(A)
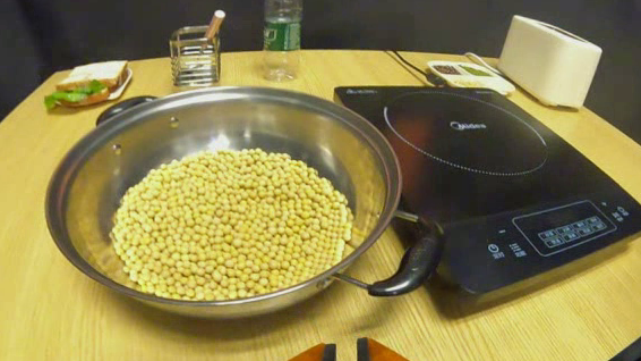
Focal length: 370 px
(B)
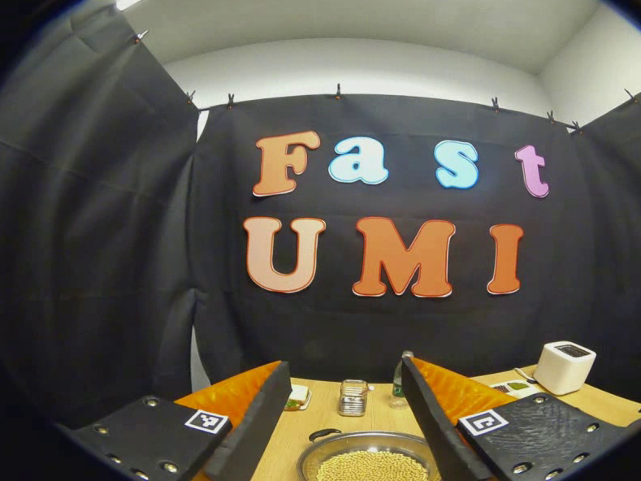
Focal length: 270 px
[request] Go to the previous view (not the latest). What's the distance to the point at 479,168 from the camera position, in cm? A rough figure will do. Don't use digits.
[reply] thirty-two centimetres
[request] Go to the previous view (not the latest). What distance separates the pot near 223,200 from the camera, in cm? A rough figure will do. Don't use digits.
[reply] thirty-one centimetres
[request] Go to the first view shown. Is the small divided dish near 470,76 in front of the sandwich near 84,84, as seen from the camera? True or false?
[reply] false
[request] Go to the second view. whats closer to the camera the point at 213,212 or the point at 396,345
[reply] the point at 396,345
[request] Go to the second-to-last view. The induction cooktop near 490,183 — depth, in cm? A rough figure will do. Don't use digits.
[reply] thirty centimetres
